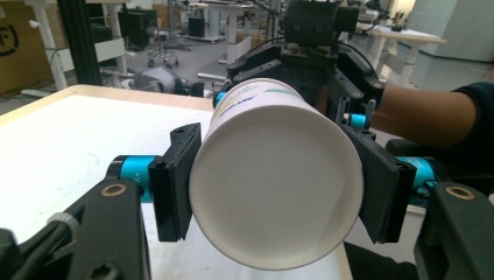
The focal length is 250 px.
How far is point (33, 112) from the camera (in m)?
0.456
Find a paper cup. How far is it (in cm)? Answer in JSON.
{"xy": [276, 183], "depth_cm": 7.8}
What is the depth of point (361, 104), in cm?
18.3
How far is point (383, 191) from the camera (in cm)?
7.5
